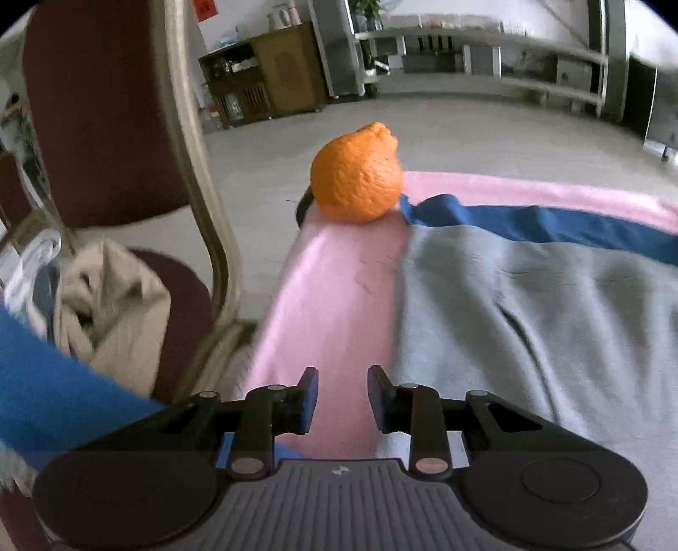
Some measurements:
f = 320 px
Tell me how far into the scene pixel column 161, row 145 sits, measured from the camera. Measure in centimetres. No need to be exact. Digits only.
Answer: 23
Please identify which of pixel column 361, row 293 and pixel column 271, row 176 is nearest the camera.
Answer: pixel column 361, row 293
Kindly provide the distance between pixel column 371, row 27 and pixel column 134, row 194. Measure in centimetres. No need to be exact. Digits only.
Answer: 199
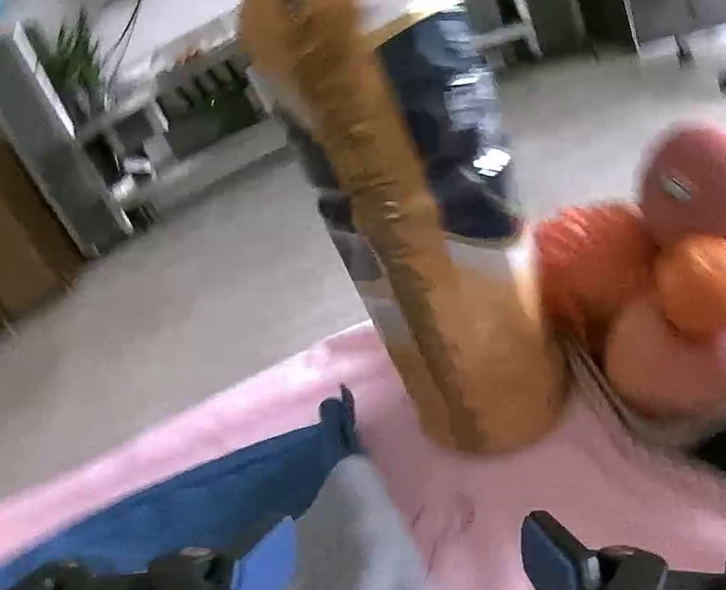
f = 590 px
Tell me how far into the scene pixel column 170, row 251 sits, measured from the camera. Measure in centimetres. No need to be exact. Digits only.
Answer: 189
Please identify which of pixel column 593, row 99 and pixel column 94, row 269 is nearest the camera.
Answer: pixel column 593, row 99
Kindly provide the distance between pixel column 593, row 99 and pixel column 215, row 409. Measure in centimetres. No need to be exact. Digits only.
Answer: 156
